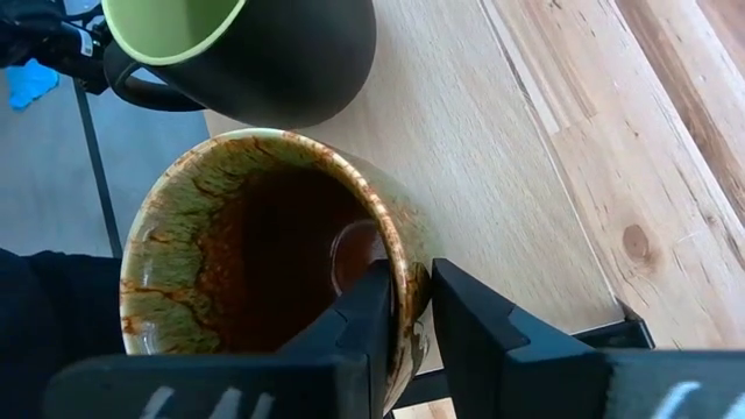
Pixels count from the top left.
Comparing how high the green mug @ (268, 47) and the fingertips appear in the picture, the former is higher.
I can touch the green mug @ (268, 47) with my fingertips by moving 5.2 cm to the left, 6.4 cm up and 5.8 cm forward.
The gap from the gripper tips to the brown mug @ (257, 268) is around 7.4 cm.
